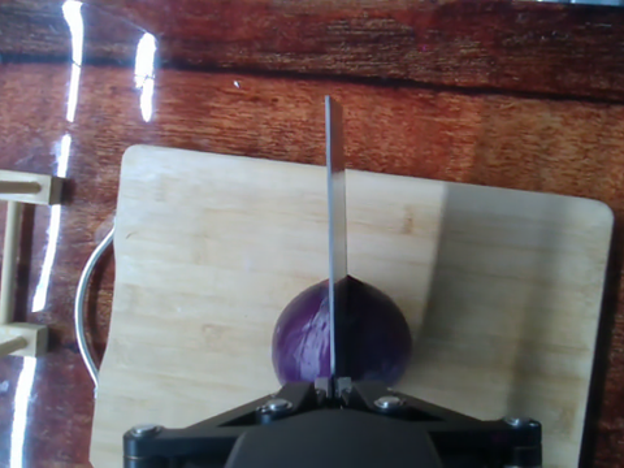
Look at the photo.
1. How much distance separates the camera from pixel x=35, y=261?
About 45.1 cm
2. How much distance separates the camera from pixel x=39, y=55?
About 44.5 cm
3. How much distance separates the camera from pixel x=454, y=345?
About 39.2 cm
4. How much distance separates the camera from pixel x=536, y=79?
About 39.4 cm
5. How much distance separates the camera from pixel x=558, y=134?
About 39.3 cm
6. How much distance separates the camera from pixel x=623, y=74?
About 38.6 cm
